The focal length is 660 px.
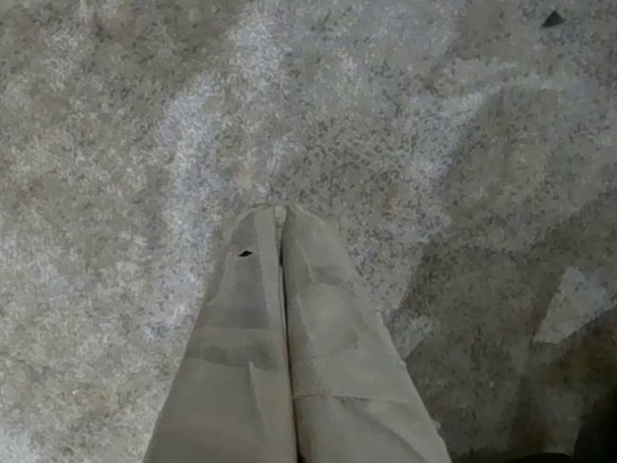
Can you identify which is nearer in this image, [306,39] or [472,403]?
[306,39]

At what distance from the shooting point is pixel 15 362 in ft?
1.61

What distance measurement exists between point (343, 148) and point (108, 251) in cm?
18.9

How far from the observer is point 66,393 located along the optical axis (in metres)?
0.50

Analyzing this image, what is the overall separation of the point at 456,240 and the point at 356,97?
5.04 inches

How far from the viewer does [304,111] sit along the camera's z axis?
1.564 feet

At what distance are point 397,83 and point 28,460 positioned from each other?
0.41m

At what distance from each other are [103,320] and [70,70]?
0.19 metres

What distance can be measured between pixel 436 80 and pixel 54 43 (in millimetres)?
269

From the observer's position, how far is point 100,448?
512mm

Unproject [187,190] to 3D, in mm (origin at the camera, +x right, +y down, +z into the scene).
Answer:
(-90, -30, 478)

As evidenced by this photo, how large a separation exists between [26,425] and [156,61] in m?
0.30

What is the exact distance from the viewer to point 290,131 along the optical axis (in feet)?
1.57

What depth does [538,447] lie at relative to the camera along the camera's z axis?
21.61 inches

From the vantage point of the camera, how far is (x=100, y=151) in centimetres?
46.6

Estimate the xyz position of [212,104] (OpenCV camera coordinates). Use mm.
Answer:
(-70, -90, 468)

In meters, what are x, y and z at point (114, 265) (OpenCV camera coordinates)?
(-0.148, 0.025, 0.483)

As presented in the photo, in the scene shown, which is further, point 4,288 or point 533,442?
point 533,442

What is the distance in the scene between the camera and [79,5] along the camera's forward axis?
44.4 centimetres

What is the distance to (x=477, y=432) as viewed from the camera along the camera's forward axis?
0.54 metres
